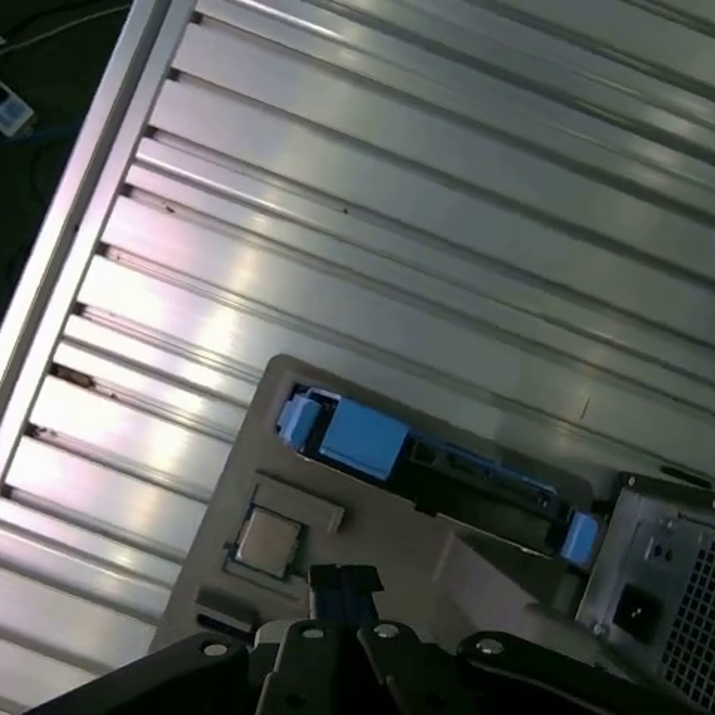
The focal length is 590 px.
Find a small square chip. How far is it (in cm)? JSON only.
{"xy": [262, 539], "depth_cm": 34.6}
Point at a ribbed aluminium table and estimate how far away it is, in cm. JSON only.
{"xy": [425, 192], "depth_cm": 37.5}
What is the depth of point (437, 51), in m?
0.379
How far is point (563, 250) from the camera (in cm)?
37.6
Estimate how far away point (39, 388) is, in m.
0.364
